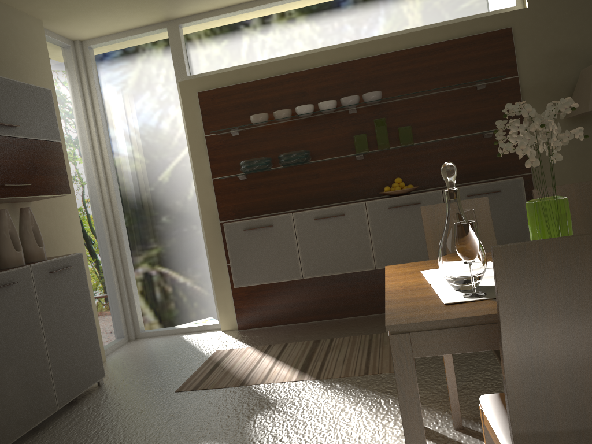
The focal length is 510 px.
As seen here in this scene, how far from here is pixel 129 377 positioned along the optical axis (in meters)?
3.97

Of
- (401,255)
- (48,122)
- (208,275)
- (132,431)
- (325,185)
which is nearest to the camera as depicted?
(132,431)

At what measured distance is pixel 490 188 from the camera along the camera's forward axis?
402 centimetres

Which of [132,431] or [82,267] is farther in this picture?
[82,267]

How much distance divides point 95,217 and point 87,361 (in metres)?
1.64

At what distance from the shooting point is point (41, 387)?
3.23 meters

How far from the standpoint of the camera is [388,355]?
3.51 m

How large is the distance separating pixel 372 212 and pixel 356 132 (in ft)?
2.55

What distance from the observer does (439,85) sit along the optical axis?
4.35m

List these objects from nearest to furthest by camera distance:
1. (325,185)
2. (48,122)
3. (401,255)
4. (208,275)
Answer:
(48,122), (401,255), (325,185), (208,275)

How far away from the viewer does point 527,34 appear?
4238 millimetres

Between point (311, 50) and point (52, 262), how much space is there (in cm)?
281

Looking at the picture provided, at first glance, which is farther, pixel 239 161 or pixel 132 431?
pixel 239 161

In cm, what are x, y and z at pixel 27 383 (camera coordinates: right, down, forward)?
(-163, 98, 312)

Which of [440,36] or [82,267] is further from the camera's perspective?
[440,36]

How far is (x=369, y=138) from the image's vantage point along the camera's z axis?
14.7 ft

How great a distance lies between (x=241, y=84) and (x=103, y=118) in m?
1.50

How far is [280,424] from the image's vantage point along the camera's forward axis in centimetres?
273

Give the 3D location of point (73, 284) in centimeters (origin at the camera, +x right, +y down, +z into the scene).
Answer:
(-161, 45, 370)

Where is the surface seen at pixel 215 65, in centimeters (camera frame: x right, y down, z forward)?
(-76, -148, 483)

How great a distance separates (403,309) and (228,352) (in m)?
2.84

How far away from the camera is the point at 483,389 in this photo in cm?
274

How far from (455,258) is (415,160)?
2904mm
